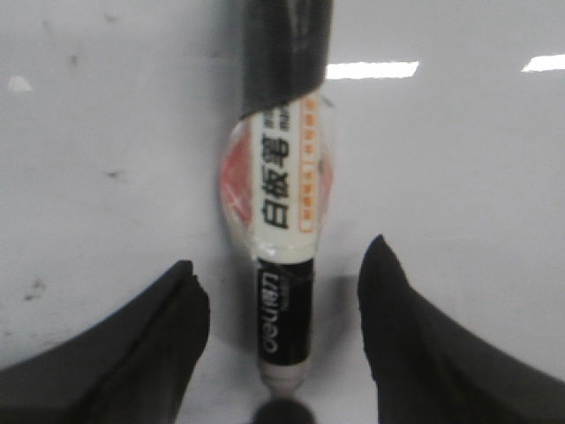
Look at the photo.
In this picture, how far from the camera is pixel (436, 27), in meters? About 0.13 meters
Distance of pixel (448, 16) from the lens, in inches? About 5 inches
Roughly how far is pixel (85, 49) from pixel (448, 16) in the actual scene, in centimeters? About 10 centimeters
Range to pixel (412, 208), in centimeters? About 14 centimeters
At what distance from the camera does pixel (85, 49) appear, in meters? About 0.12 meters
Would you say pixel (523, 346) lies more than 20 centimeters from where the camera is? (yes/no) No
